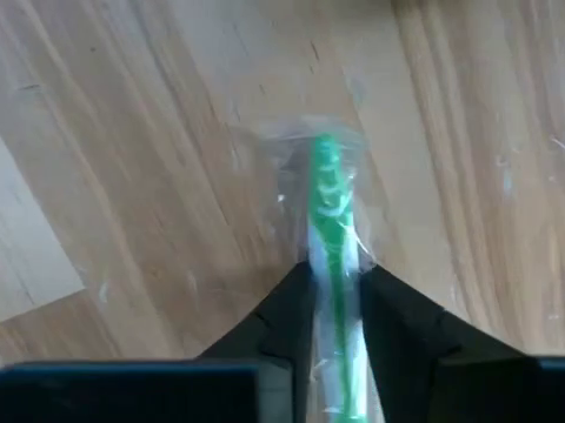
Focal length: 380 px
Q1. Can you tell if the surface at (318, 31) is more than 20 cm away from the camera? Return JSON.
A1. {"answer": false}

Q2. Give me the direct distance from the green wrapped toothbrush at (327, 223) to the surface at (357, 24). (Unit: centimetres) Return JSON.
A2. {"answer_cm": 5.0}

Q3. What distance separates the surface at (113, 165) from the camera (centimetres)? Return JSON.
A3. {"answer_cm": 9.9}

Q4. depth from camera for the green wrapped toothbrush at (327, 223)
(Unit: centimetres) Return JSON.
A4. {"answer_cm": 9.9}

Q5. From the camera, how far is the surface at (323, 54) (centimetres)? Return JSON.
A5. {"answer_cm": 9.3}

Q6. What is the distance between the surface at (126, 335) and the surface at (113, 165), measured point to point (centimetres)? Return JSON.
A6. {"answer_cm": 4.7}

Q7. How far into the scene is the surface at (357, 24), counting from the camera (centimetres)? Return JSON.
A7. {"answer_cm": 9.2}

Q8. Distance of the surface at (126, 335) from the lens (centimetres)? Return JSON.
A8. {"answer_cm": 10.8}

